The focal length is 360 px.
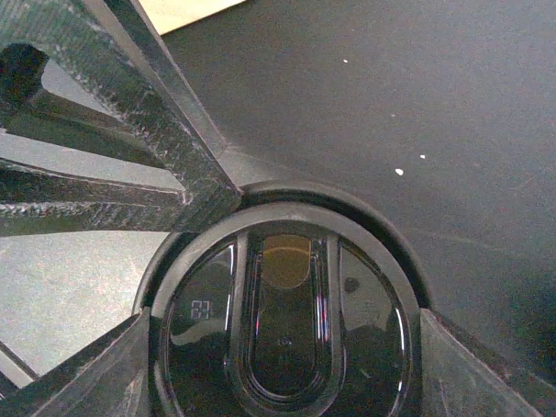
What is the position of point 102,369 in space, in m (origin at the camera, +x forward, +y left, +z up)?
(0.072, 0.036, -0.033)

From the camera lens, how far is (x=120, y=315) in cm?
21.0

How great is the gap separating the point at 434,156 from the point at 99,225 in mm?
196

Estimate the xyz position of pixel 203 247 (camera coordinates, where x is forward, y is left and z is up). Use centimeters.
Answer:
(9.6, 2.0, -1.0)

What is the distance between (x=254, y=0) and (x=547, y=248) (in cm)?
24.0

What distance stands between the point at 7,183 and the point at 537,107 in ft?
0.884

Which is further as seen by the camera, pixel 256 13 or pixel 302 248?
pixel 256 13

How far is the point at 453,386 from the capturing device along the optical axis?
0.079 m

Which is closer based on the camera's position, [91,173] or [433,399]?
[433,399]

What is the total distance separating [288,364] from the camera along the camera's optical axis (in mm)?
91

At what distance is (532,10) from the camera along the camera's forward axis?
232 millimetres

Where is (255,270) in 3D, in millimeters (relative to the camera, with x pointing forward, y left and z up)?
(97, 6, -17)

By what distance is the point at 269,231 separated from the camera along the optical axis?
3.90 inches

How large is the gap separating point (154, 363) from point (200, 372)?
0.012 metres

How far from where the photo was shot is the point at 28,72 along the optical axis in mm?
101

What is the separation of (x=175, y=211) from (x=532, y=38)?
0.258 metres

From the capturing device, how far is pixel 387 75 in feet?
0.750

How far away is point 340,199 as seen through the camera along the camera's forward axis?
0.104m

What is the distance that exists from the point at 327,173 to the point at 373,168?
0.094 ft

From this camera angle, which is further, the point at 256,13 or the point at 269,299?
the point at 256,13

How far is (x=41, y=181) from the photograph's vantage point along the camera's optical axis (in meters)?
0.080
